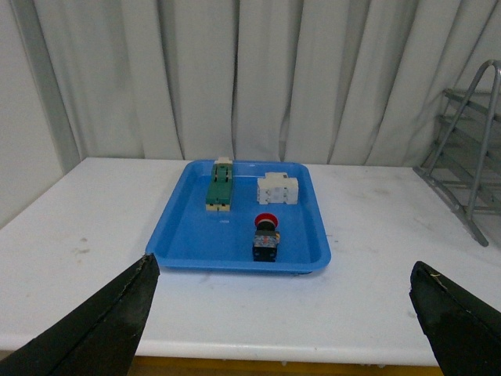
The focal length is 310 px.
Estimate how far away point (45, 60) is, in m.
0.625
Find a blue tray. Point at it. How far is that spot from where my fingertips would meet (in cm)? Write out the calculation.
Where the fingertips would meet: pixel (277, 258), depth: about 10.2 cm
Blue tray: pixel (192, 238), depth: about 51.5 cm
Forward = object depth - fingertip depth = 51.5 - 10.2 = 41.3 cm
Right of the fingertips: about -10.4 cm
Down from the fingertips: about 5.4 cm
Straight-line distance = sqrt(forward^2 + right^2 + down^2) = sqrt(41.3^2 + (-10.4)^2 + 5.4^2) = 42.9 cm
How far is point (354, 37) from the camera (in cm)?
59.3
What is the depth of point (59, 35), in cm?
60.9
